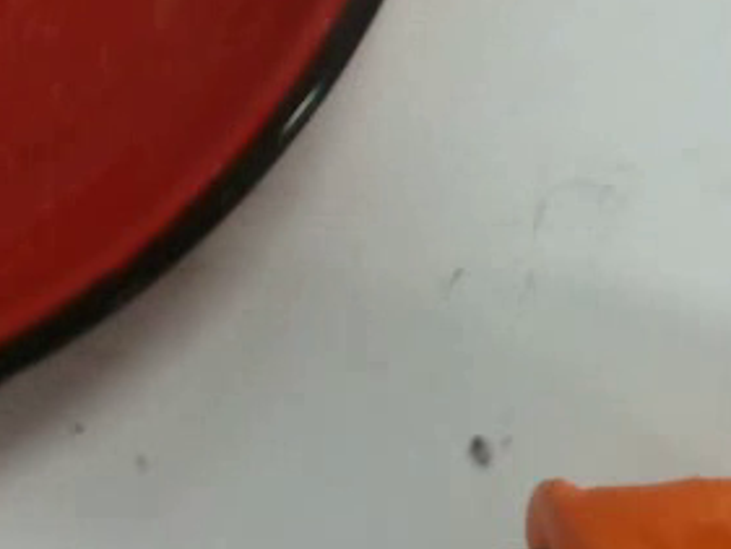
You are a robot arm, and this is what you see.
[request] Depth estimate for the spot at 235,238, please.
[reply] 24.3 centimeters
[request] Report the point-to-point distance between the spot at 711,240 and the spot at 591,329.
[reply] 2.3 centimeters
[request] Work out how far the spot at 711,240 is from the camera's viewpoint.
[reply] 23.6 centimeters
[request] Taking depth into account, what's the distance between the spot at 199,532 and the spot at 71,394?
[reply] 2.9 centimeters
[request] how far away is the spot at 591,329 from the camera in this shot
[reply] 23.5 centimeters
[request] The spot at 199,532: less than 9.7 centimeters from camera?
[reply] no
